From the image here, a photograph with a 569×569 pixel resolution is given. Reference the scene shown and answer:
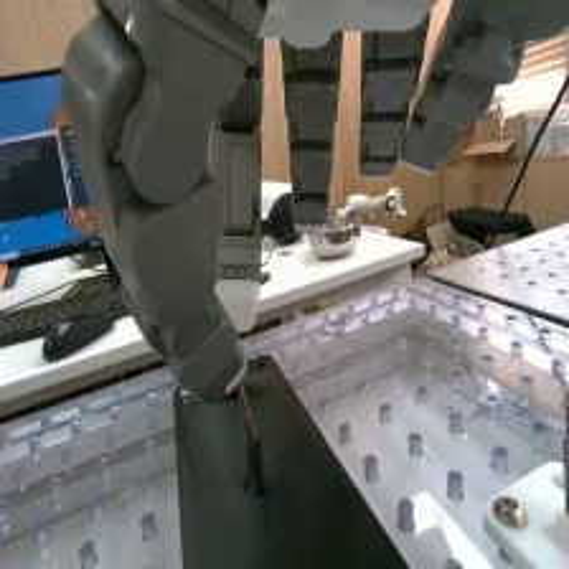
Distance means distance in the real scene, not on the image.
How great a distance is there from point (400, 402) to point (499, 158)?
2.946m

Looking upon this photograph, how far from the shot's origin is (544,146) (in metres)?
2.369

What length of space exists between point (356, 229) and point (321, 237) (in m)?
0.083

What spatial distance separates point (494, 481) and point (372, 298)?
193 millimetres

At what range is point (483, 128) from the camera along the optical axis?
284.1 centimetres

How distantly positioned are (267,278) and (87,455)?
1.612ft

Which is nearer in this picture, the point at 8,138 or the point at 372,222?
the point at 8,138

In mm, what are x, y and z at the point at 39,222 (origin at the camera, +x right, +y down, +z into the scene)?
(-585, -108, 811)

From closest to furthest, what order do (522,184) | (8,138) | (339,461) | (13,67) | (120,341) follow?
(339,461) < (120,341) < (8,138) < (13,67) < (522,184)

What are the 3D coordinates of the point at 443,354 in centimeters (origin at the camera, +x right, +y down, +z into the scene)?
(10.2, 3.5, 22.7)

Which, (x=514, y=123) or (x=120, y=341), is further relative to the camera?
(x=514, y=123)

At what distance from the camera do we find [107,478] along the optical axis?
18.6cm

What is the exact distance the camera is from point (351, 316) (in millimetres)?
303

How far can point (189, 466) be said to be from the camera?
16.5 cm

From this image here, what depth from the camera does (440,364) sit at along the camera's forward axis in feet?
0.718

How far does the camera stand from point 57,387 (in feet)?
1.730

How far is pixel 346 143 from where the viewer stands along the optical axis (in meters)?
2.785

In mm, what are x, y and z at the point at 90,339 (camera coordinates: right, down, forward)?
(-319, 68, 558)

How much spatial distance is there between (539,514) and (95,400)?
27.1 centimetres

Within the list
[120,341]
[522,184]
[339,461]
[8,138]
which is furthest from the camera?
[522,184]

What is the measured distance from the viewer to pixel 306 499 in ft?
0.449

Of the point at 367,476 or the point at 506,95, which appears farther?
the point at 506,95

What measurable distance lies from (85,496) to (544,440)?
0.729 ft
